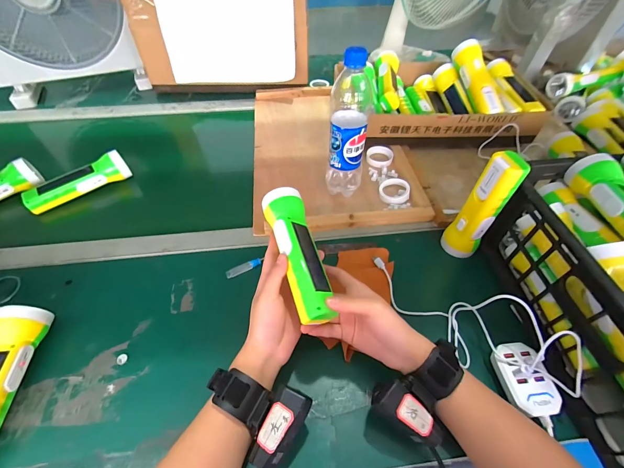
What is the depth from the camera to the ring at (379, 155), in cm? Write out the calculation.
Edges: (365, 157), (393, 157)
True span parallel to the image plane ≈ 5.7 cm
Span in the image = 393 − 365 = 28 px
Focal length ≈ 300 px
Depth = focal length × true span ÷ span in the image = 300 × 5.7 ÷ 28 = 61.1 cm
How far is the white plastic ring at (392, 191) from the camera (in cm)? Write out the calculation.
Edges: (378, 191), (410, 191)
True span parallel to the image plane ≈ 5.7 cm
Span in the image = 410 − 378 = 32 px
Depth = focal length × true span ÷ span in the image = 300 × 5.7 ÷ 32 = 53.4 cm
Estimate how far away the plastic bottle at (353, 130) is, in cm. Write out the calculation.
Edges: (356, 46), (346, 197)
True span parallel to the image plane ≈ 23.9 cm
Span in the image = √((356 − 346)² + (197 − 46)²) = 151 px
Depth = focal length × true span ÷ span in the image = 300 × 23.9 ÷ 151 = 47.5 cm
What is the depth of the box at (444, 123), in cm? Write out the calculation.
Edges: (372, 115), (550, 114)
True span parallel to the image plane ≈ 39.3 cm
Span in the image = √((550 − 372)² + (115 − 114)²) = 178 px
Depth = focal length × true span ÷ span in the image = 300 × 39.3 ÷ 178 = 66.2 cm
